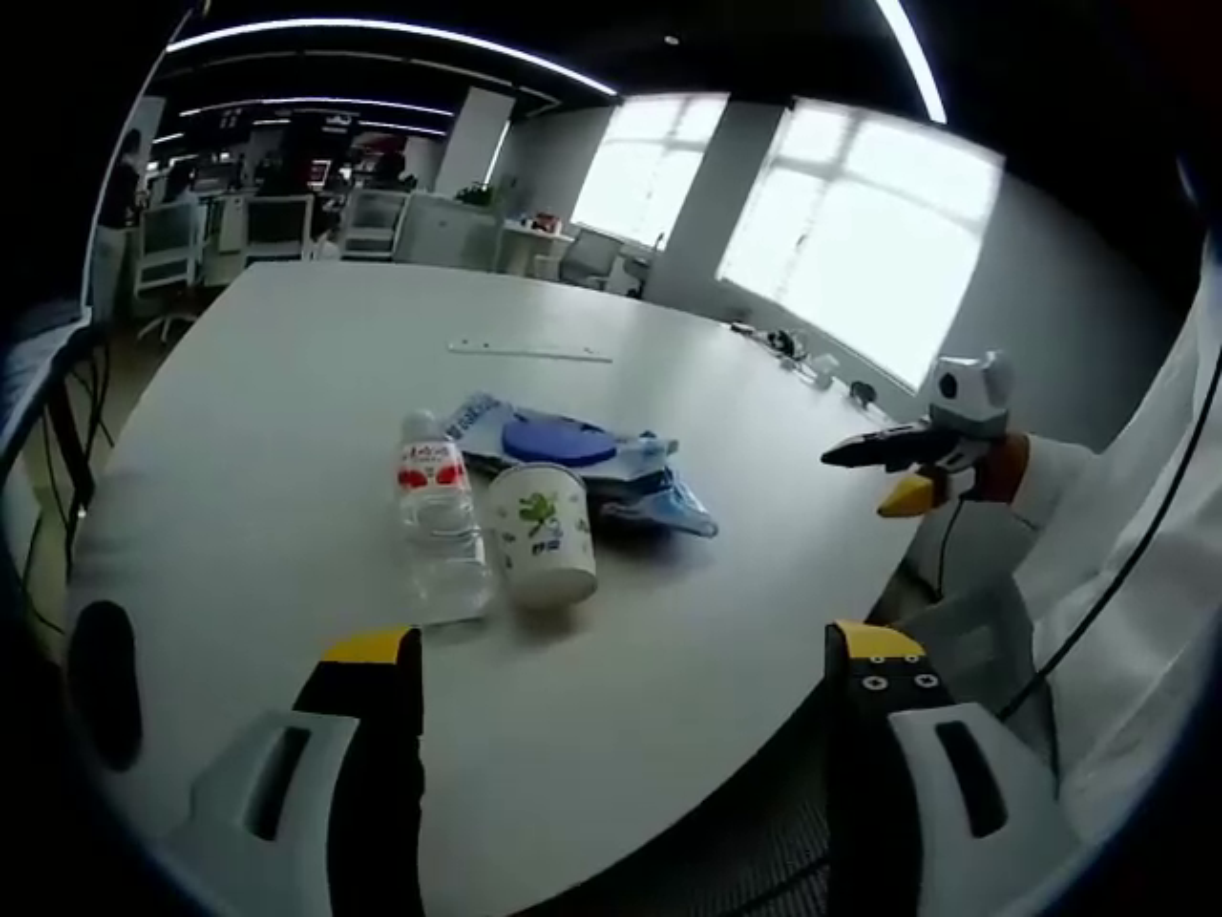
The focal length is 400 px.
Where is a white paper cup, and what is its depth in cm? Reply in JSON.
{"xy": [541, 520], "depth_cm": 24.0}
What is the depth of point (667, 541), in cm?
35.5
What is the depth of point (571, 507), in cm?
25.9
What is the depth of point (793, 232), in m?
2.366
